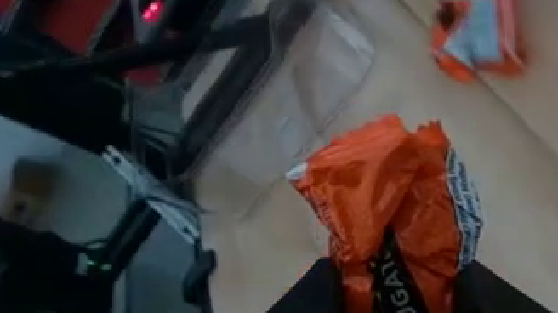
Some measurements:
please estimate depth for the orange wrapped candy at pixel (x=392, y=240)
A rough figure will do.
4 inches or so.

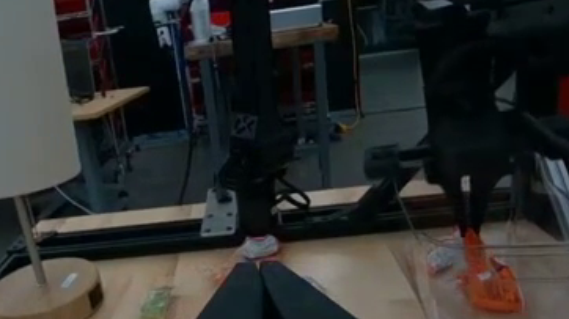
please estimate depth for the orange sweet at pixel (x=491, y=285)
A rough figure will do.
20 inches or so.

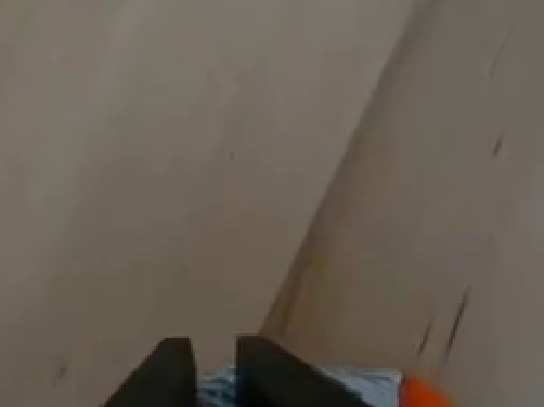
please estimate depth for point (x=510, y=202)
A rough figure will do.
5 inches or so.

